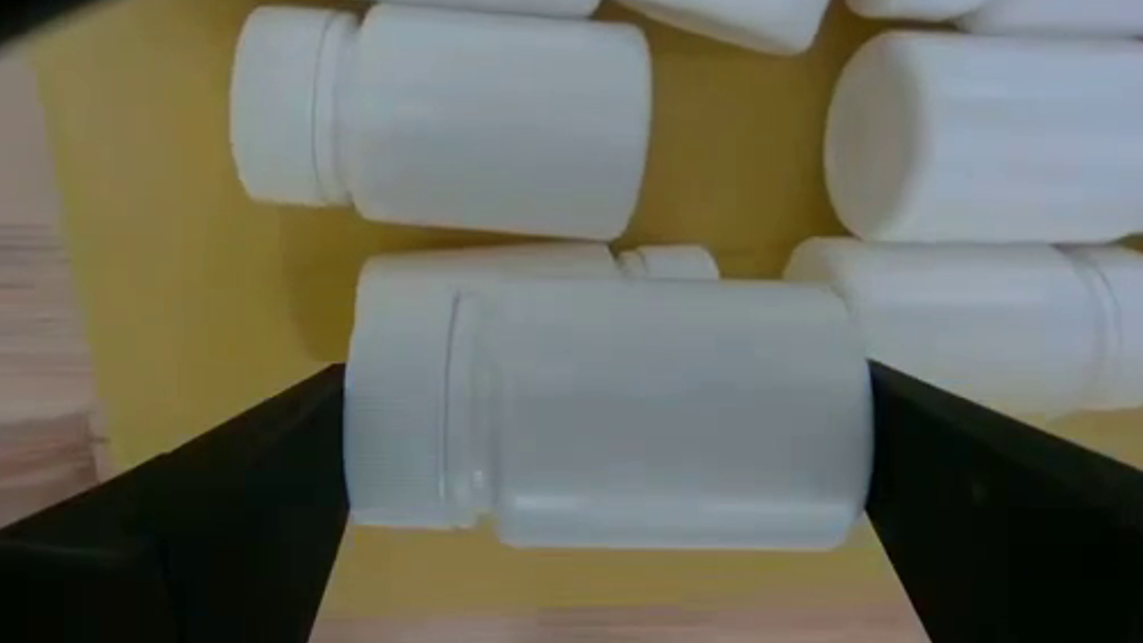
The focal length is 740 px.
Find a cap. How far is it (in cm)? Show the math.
Position in the image: (296, 42)
Endpoints: (287, 202), (295, 7)
Size in pixels = sqrt((295 - 287)**2 + (202 - 7)**2) = 195 px
True size ~ 3.3 cm
Depth = focal length * true size / size in pixels = 740 * 3.3 / 195 = 12.5 cm
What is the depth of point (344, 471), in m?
0.096
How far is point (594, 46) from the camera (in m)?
0.123
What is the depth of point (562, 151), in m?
0.125
